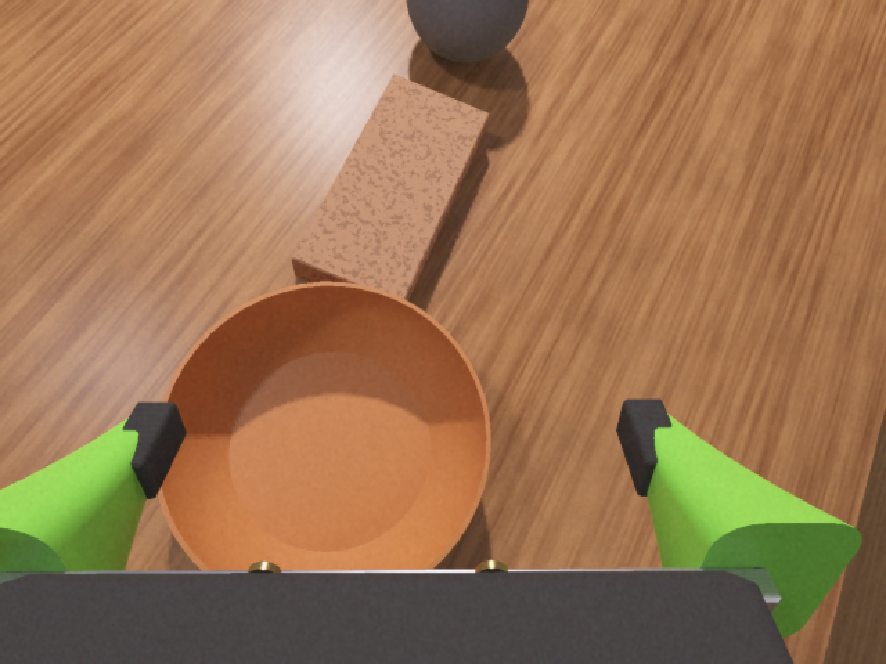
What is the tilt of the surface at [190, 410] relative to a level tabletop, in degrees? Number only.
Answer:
64
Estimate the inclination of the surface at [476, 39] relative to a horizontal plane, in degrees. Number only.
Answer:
87
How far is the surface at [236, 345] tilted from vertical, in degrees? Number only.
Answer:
26
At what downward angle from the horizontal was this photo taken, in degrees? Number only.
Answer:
69
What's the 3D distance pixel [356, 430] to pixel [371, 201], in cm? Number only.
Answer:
10.9
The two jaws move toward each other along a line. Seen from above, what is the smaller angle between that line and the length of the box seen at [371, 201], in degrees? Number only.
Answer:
68
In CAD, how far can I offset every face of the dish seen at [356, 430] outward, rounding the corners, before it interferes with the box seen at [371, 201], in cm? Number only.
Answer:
0.9
